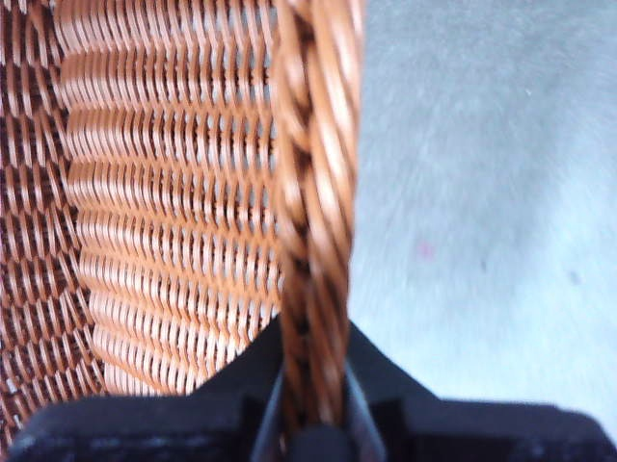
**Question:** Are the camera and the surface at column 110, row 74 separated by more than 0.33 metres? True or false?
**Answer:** false

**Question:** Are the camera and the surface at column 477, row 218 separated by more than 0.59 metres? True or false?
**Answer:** false

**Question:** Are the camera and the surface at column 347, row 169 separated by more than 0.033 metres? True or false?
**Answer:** true

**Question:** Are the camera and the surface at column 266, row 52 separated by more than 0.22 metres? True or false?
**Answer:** false

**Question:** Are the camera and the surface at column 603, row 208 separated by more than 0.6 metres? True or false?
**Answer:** false

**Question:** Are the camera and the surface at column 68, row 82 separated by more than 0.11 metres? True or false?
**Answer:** true

